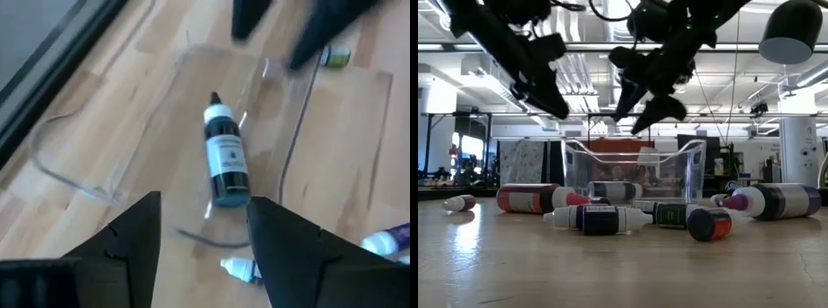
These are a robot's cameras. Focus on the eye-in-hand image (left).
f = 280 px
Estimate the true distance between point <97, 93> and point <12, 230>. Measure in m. approx. 0.177 m
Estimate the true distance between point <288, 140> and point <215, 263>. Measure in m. approx. 0.142 m
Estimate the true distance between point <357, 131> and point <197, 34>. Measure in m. approx. 0.226 m
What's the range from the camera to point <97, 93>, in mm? approx. 330 mm
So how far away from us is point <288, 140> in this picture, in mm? approx. 293 mm
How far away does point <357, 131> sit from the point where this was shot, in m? approx. 0.295 m
